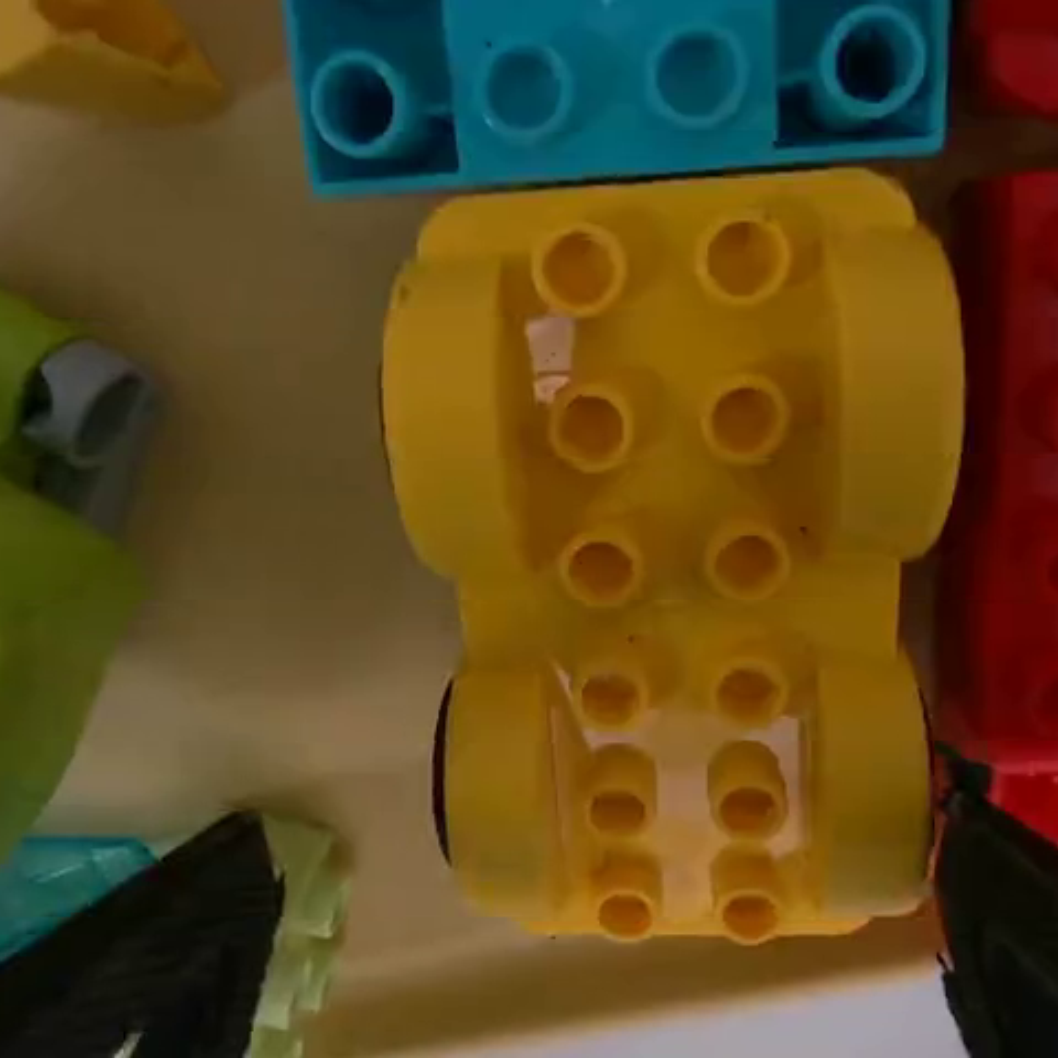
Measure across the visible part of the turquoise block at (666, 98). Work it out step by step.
Physical size ≈ 6.4 cm
Endpoints: (296, 98), (946, 98)
Size in the image = 946 - 296 = 650 px
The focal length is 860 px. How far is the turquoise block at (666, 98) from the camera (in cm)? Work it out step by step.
Depth = focal length × physical size / size in the image = 860 × 6.4 / 650 = 8.5 cm
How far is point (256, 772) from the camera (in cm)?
13.8
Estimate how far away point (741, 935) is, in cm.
10.5
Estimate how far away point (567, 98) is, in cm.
8.2
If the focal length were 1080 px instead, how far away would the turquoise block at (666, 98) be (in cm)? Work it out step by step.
Depth = focal length × physical size / size in the image = 1080 × 6.4 / 650 = 10.6 cm
